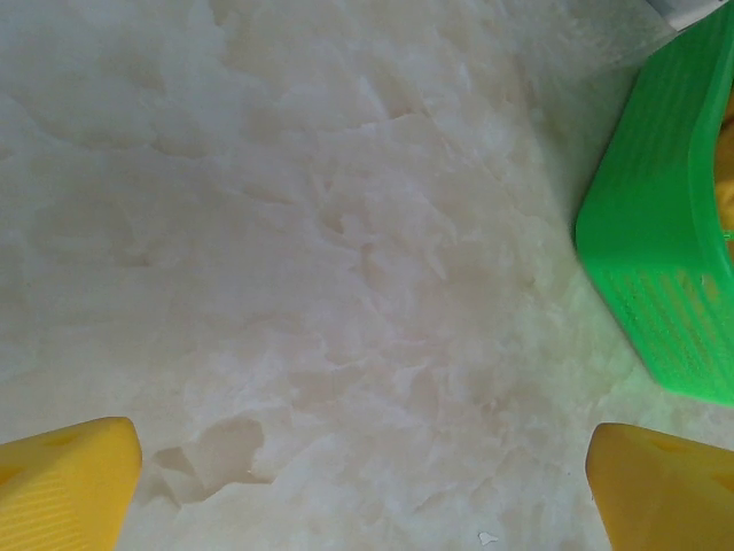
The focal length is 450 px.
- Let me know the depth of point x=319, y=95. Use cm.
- 21.4 centimetres.
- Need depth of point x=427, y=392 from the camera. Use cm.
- 23.0 centimetres.
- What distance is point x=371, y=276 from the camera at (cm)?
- 21.8 centimetres.
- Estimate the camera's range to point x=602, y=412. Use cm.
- 33.0 centimetres.
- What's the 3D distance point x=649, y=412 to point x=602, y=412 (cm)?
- 8.1 centimetres.
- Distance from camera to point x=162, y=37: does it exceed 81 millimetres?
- Yes.
